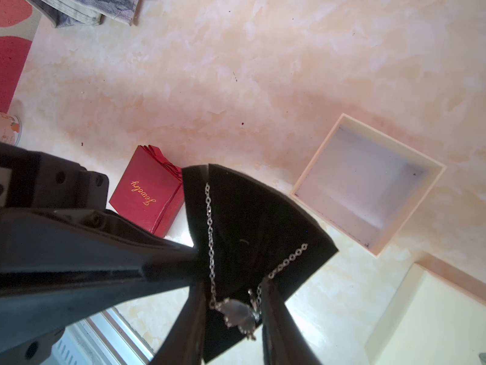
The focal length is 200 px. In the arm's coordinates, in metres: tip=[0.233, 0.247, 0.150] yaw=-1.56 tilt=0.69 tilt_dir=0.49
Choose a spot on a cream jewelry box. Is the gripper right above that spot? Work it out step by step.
Cream jewelry box: pixel (358, 177)
Going straight down, the gripper lands at: (232, 293)
Error right in the image ≈ 0.081 m
Error up in the image ≈ 0.065 m
Image right, in the arm's axes = (cos(yaw), sin(yaw)) = (cos(-1.56), sin(-1.56)) = (0.011, -1.000)
Image up, in the arm's axes = (-sin(yaw), cos(yaw)) = (1.000, 0.011)
Move = error right × image right + error up × image up = 0.081 × (0.011, -1.000) + 0.065 × (1.000, 0.011) = (0.066, -0.080) m
Target = tip + move = (0.233, 0.247) + (0.066, -0.080) = (0.299, 0.167) m
Distance to move = √(0.066² + (-0.080)²) = 0.104 m
Lined up (within 0.02 m)? 0.104 ≥ 0.02, so no
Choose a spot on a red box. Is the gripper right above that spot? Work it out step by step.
Red box: pixel (147, 199)
Going straight down, the gripper lands at: (232, 293)
Error right in the image ≈ -0.149 m
Error up in the image ≈ 0.046 m
Image right, in the arm's axes = (cos(yaw), sin(yaw)) = (cos(-1.56), sin(-1.56)) = (0.011, -1.000)
Image up, in the arm's axes = (-sin(yaw), cos(yaw)) = (1.000, 0.011)
Move = error right × image right + error up × image up = -0.149 × (0.011, -1.000) + 0.046 × (1.000, 0.011) = (0.044, 0.150) m
Target = tip + move = (0.233, 0.247) + (0.044, 0.150) = (0.277, 0.397) m
Distance to move = √(0.044² + 0.150²) = 0.156 m
Lined up (within 0.02 m)? 0.156 ≥ 0.02, so no
